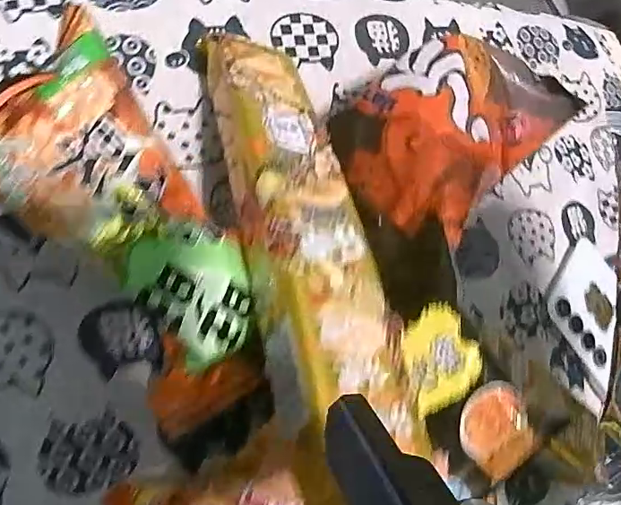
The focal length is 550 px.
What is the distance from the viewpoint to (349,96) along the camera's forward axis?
30.4 centimetres

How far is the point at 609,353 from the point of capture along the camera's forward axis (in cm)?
32.8

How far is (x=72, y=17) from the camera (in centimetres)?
17.1

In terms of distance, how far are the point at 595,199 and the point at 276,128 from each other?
0.922ft

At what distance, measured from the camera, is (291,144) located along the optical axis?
0.698 feet

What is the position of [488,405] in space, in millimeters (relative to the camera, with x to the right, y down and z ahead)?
(64, 51, 180)

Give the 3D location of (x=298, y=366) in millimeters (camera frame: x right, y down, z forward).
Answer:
(-3, 32, 154)

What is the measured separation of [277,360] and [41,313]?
0.106 metres

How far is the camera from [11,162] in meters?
0.158

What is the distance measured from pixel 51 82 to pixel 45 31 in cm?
9.7

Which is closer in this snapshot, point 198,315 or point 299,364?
point 299,364

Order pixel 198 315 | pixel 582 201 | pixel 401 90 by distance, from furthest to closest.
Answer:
pixel 582 201
pixel 401 90
pixel 198 315

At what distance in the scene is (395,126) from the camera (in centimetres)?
23.6

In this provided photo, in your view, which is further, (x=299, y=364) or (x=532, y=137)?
(x=532, y=137)

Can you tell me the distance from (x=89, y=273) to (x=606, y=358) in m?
0.319

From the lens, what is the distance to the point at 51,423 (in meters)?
0.192

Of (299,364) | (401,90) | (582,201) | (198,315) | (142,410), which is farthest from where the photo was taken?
(582,201)

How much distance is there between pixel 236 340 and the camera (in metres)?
0.192

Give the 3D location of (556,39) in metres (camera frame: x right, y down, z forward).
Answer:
(0.203, -0.158, 0.377)

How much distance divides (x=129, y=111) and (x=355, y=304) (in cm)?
9.7

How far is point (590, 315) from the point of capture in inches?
13.03

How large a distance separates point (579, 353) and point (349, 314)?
223mm

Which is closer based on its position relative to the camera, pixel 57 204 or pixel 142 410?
pixel 57 204
